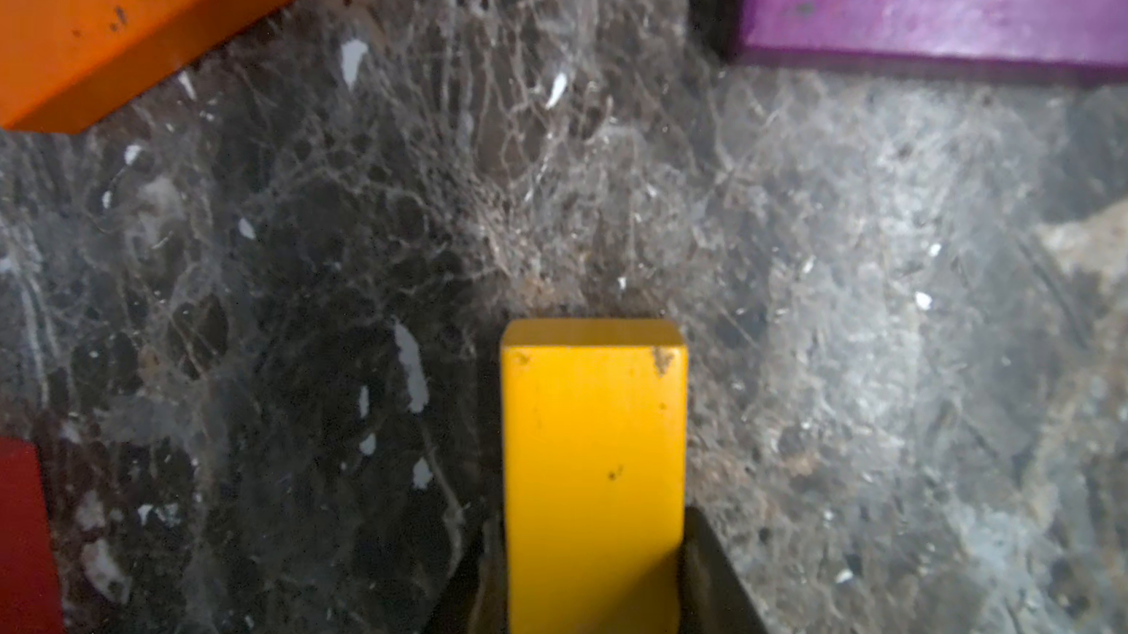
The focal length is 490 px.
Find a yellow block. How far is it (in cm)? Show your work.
Location: (591, 374)
Opposite edges: (505, 512), (683, 512)
Size in the image = 683 − 505 = 178 px
Real size ≈ 2.9 cm
Depth = focal length × real size / size in the image = 490 × 2.9 / 178 = 8.0 cm
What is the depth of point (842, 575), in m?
0.095
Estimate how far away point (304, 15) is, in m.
0.094
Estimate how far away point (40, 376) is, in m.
0.117
